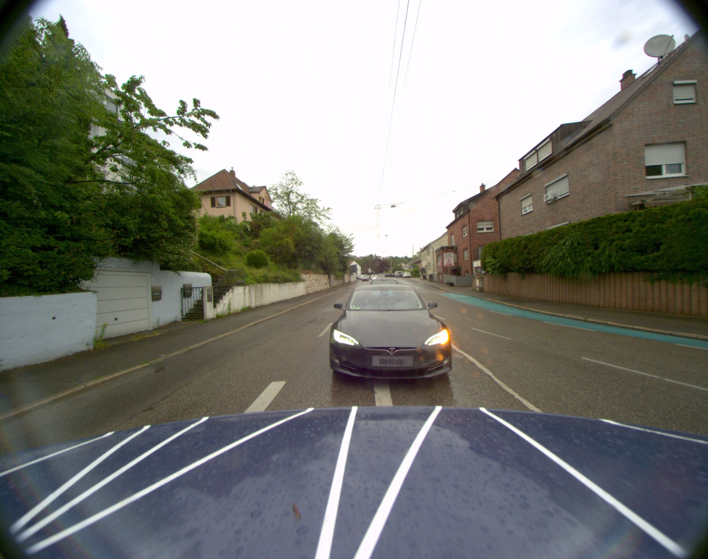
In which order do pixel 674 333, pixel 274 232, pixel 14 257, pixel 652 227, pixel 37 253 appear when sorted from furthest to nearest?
pixel 274 232 > pixel 652 227 > pixel 674 333 > pixel 37 253 > pixel 14 257

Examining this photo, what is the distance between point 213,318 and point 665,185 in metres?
21.8

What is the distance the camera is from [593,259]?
35.5 feet

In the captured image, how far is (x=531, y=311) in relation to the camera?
11581 millimetres

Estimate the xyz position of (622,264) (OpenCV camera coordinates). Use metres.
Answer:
(10.68, -0.73, 9.92)

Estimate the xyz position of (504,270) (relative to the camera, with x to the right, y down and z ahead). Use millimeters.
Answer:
(10118, -821, 16860)

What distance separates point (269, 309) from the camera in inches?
589

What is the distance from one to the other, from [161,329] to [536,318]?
1502 cm

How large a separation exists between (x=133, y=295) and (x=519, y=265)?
18680 millimetres

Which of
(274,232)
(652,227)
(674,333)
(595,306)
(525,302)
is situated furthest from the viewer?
(274,232)

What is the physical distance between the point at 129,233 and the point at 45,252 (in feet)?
10.4

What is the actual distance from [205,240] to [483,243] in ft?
87.9

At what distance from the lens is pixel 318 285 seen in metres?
30.0

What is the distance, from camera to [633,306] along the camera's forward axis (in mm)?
10011

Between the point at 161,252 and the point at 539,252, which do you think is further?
the point at 539,252

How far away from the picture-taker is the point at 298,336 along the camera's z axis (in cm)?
781

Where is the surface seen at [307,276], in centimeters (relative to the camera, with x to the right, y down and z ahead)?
(-501, -64, 2619)

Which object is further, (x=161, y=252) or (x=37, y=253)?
(x=161, y=252)

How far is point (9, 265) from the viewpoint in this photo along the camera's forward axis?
15.7 feet

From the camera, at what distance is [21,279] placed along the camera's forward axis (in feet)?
16.6

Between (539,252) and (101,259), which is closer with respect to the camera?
(101,259)

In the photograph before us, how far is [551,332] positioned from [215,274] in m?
15.2

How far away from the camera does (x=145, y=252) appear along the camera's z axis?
8.71 metres
